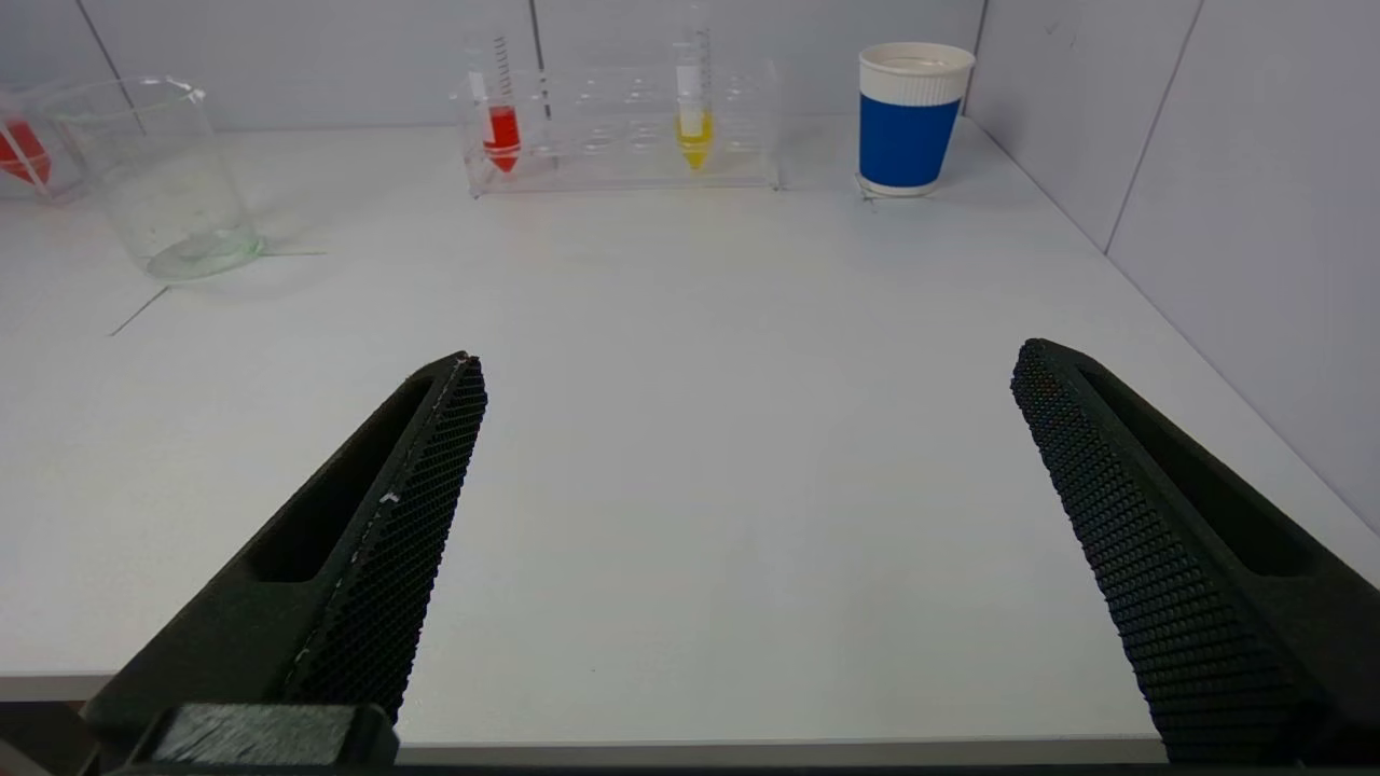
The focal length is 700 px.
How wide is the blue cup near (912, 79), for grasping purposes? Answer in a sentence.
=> The blue cup near (912, 79) is approximately 2.5 inches in width.
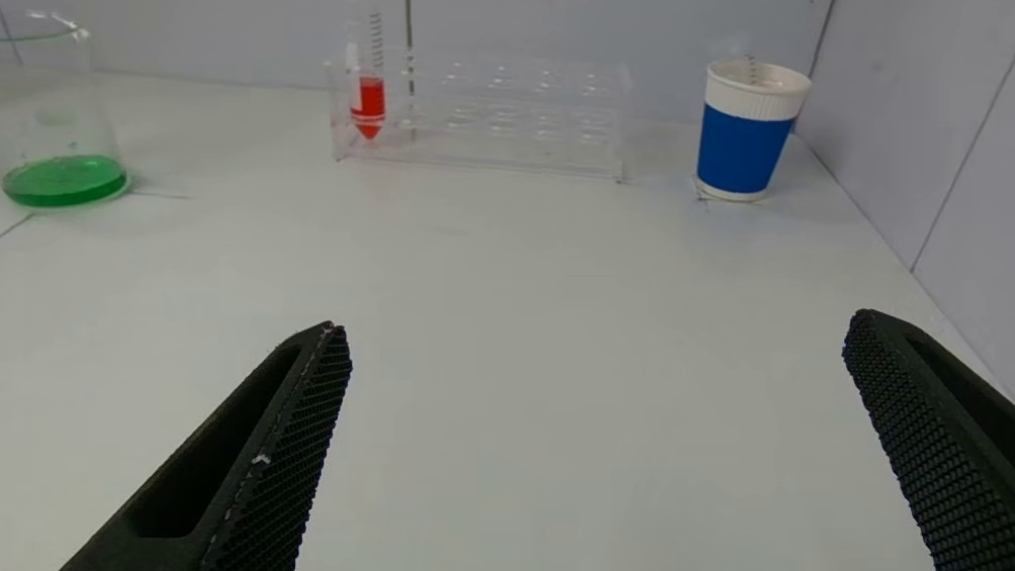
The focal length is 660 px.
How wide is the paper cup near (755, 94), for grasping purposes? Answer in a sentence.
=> The paper cup near (755, 94) is approximately 2.5 inches in width.
